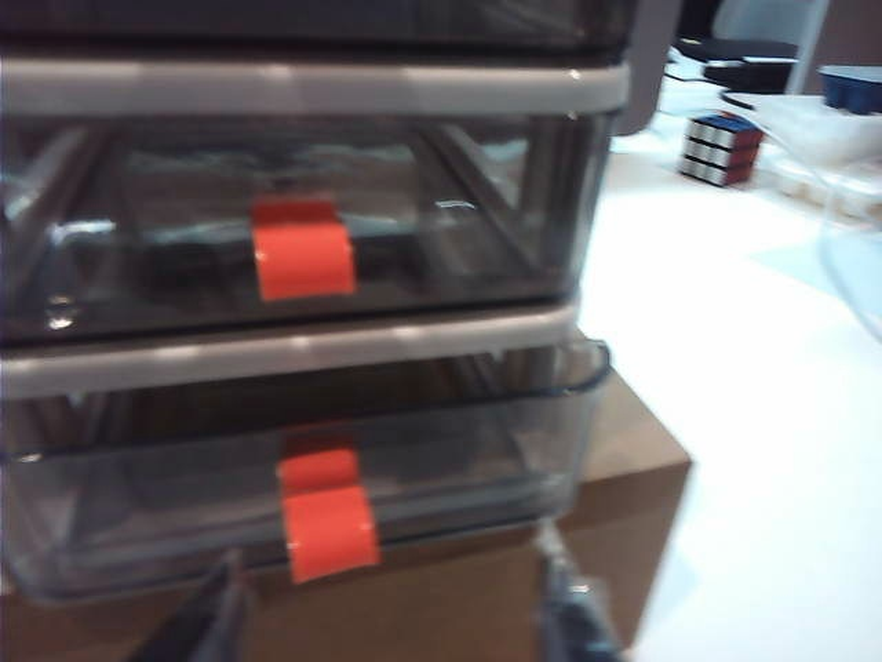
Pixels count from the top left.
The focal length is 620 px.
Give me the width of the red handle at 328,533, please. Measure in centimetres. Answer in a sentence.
The red handle at 328,533 measures 1.8 cm across.

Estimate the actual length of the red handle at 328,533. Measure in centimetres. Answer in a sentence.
The overall length of the red handle at 328,533 works out to 2.7 cm.

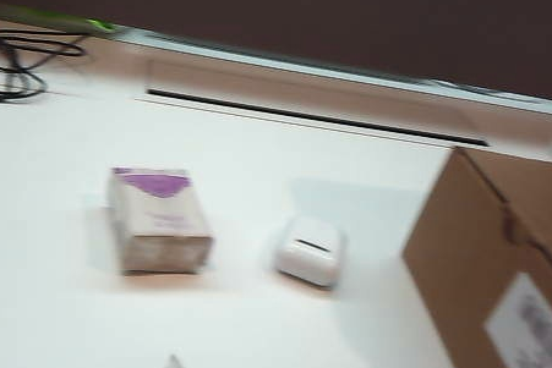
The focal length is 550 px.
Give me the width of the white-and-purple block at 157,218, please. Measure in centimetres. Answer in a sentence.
The white-and-purple block at 157,218 measures 5.7 cm across.

